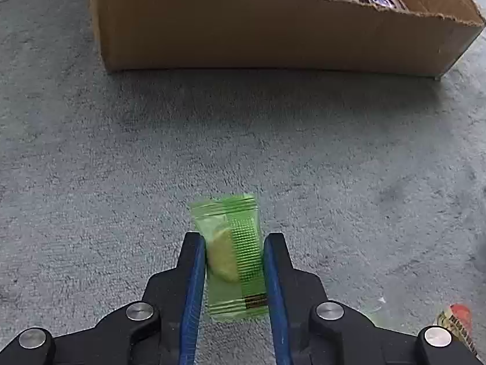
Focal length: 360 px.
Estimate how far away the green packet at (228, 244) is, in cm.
13.2
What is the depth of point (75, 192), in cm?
15.3
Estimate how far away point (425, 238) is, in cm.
17.5
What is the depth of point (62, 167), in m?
0.158
